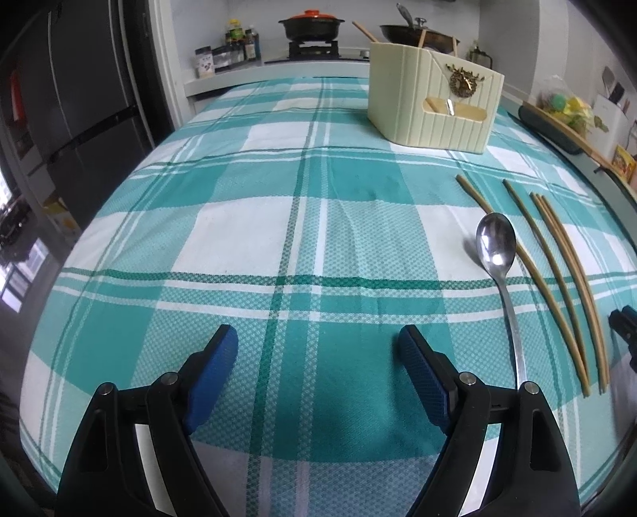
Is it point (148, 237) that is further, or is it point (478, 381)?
point (148, 237)

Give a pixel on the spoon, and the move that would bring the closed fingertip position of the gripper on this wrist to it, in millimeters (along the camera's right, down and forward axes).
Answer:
(496, 245), offset (117, -47, -2)

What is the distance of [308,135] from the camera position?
26.5 centimetres

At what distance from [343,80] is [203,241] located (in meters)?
0.59

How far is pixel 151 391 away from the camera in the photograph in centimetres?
6.0

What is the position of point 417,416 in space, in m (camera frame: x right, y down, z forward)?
(0.045, 0.068, 0.088)

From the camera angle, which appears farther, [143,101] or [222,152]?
[143,101]

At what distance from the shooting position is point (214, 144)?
10.63 inches

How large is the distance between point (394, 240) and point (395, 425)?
110 mm

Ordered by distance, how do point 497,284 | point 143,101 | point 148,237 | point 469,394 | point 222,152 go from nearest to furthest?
point 469,394 → point 497,284 → point 148,237 → point 222,152 → point 143,101

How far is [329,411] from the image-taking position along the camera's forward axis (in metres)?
0.09

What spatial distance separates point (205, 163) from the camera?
238mm

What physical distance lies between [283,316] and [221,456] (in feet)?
0.26

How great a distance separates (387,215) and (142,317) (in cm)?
17.9

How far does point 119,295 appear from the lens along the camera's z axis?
0.13 m

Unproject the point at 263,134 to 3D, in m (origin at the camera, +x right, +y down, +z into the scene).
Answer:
(-0.067, -0.163, 0.276)

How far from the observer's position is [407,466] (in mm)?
73

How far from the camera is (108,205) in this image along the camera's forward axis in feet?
0.68
